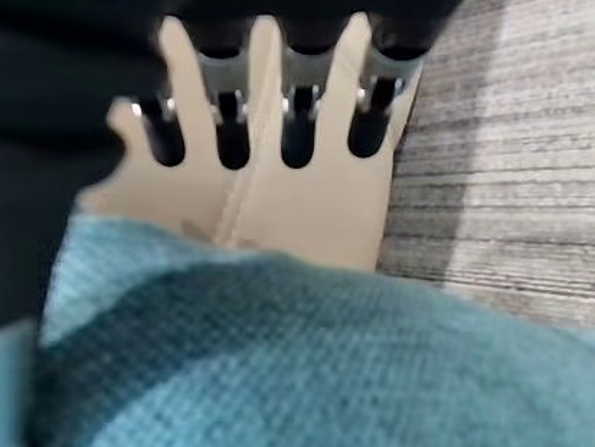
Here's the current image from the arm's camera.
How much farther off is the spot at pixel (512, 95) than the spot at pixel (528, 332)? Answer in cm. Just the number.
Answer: 51.9
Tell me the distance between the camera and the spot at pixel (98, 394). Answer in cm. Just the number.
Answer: 7.3
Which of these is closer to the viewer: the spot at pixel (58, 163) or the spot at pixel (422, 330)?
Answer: spot at pixel (58, 163)
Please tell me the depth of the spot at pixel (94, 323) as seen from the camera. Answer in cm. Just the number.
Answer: 8.3
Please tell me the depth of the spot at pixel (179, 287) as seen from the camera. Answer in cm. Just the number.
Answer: 9.1
